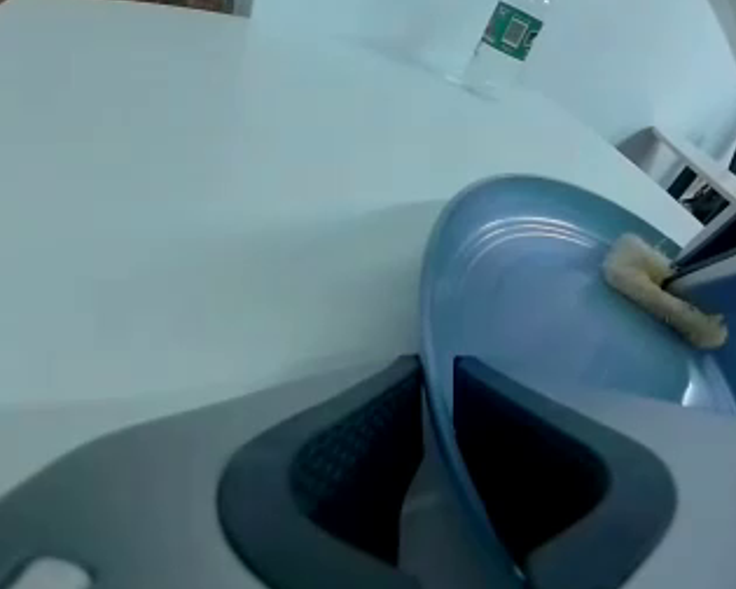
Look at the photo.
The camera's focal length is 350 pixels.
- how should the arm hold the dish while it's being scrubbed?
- Firm pinch on the rim, kept steady
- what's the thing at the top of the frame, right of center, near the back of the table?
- Clear container-like object with a green patch
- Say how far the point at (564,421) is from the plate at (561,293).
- approximately 4.3 in
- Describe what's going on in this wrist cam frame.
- A gripper with two dark fingers has hold of the rim of a bluish plate, which is tilted over a pale tabletop. On the right, a fuzzy tan brush or pad held by a dark tool is over the face of the plate. A clear object with a green patch stands toward the back of the table.
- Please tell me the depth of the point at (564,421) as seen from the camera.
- approximately 2.9 in
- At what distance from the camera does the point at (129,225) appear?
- approximately 5.2 in
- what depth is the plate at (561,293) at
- approximately 6.4 in
